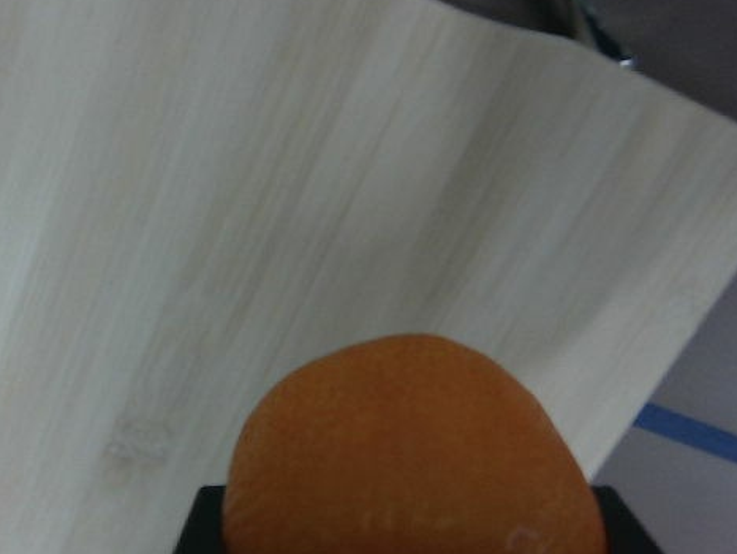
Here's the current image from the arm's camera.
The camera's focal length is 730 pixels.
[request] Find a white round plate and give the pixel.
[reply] not found
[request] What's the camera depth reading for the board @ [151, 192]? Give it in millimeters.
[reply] 195
